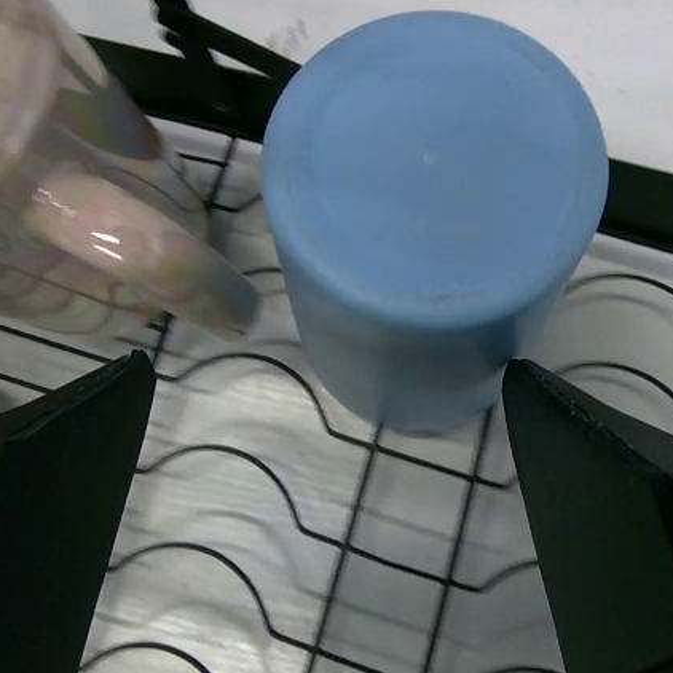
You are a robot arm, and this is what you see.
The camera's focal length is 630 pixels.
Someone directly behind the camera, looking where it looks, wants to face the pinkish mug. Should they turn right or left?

Left

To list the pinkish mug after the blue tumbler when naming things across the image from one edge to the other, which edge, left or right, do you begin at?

Right

